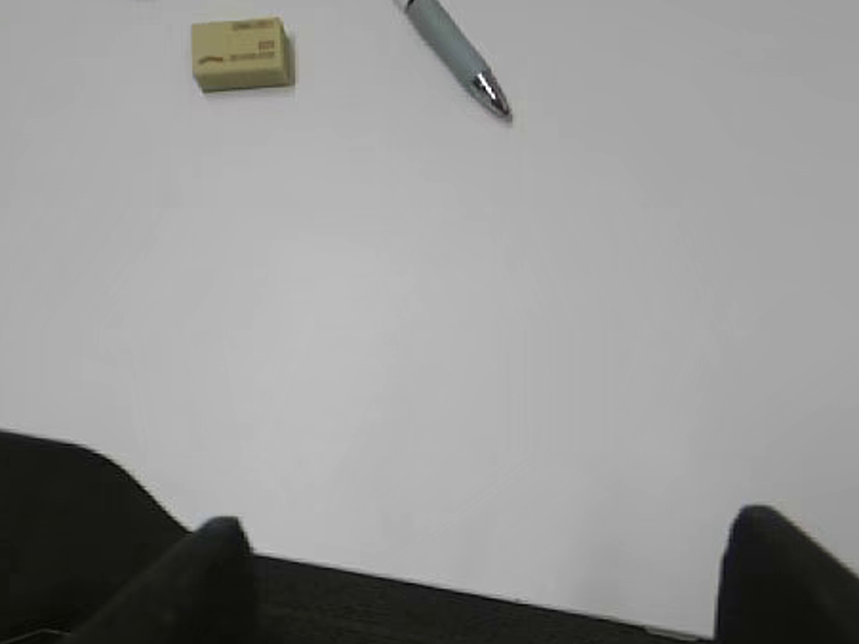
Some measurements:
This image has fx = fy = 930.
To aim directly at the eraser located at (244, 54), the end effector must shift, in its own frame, up.
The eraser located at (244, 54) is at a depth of 328 mm.
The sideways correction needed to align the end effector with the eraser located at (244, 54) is 81 mm to the left.
